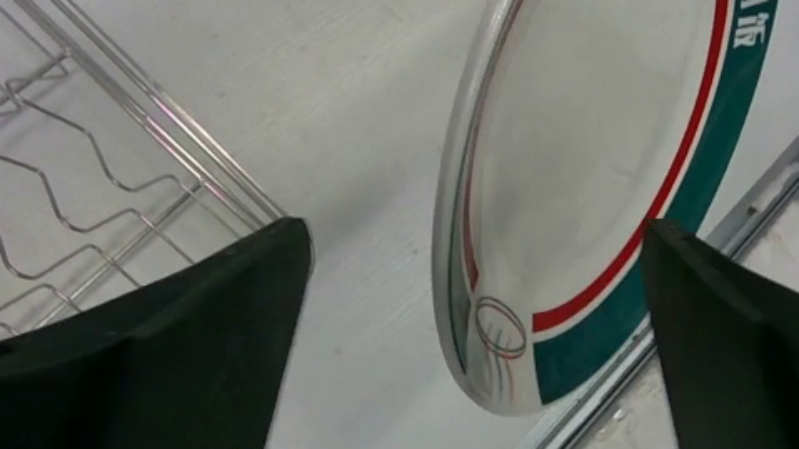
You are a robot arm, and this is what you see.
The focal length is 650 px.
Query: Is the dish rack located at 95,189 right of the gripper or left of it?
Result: Left
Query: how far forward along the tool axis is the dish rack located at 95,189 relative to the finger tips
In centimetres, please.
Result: 15.9cm
